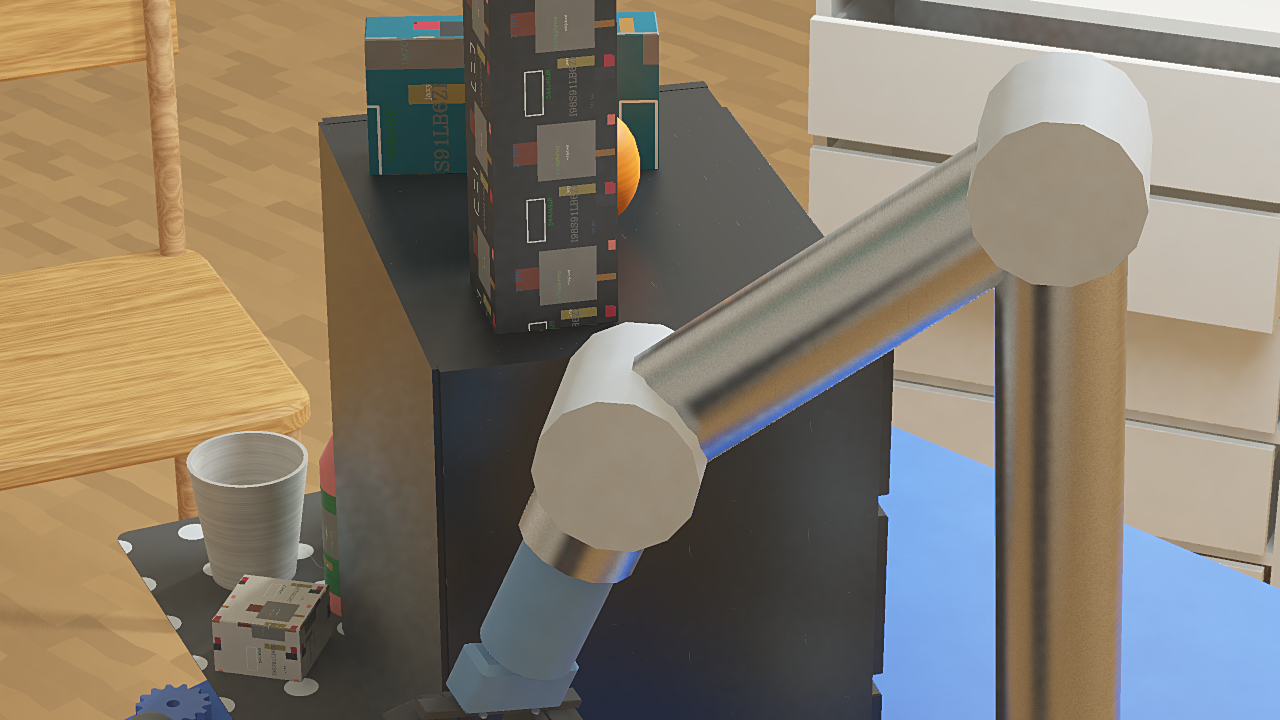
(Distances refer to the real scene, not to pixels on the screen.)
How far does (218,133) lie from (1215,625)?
9.878ft

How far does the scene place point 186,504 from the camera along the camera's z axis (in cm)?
368.9

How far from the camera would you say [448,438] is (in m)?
1.823

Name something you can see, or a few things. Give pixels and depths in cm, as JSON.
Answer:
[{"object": "cup", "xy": [249, 503], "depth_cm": 228.4}]

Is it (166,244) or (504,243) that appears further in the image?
(166,244)

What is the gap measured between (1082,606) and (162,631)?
88.07 inches

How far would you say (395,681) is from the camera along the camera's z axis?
2069 millimetres

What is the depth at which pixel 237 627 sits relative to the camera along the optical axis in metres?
2.214

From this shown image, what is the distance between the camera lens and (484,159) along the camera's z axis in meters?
1.821

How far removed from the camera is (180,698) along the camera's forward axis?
2177 millimetres

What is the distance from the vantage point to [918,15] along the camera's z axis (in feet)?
12.057

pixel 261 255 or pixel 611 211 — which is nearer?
pixel 611 211

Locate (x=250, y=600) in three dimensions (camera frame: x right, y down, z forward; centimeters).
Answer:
(-25.7, 15.9, 223.8)

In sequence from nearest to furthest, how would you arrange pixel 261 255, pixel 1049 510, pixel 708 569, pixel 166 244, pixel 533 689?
pixel 1049 510 → pixel 533 689 → pixel 708 569 → pixel 166 244 → pixel 261 255

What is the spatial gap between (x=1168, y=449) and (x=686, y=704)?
1.726 m

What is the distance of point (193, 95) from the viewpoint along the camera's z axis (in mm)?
5210

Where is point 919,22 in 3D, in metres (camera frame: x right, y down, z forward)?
(0.303, -0.366, 3.678)

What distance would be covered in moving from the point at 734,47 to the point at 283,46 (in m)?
0.718
